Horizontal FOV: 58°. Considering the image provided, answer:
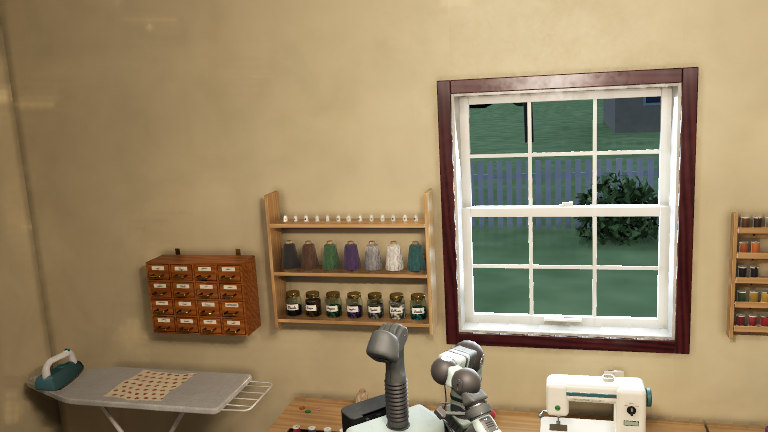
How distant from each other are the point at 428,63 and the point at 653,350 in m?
1.525

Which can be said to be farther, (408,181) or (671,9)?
(408,181)

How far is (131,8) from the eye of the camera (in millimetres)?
3180

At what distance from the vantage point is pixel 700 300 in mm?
2824

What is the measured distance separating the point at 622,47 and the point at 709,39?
314 mm

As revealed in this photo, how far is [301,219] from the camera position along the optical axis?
315.4 cm

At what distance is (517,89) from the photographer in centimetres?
282.2

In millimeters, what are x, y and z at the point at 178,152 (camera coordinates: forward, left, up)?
(3264, 968, 299)

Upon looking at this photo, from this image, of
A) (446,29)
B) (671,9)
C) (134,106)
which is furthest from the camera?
(134,106)

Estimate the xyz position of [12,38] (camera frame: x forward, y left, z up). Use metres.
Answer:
(3.361, 1.802, 0.861)

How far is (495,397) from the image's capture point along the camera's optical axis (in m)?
3.120

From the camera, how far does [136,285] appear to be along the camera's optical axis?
3464mm

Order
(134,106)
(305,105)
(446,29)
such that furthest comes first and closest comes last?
(134,106) > (305,105) > (446,29)

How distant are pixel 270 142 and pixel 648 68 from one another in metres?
1.626

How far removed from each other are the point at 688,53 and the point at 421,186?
1.175 meters

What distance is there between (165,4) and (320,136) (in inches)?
36.65

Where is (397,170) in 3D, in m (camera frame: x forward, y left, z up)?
(3.025, -0.059, 0.199)

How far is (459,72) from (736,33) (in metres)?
1.052

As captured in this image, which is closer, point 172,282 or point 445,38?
point 445,38

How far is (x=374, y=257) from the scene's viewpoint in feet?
9.927

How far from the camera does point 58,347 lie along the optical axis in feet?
11.994

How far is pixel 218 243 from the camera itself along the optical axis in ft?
10.849
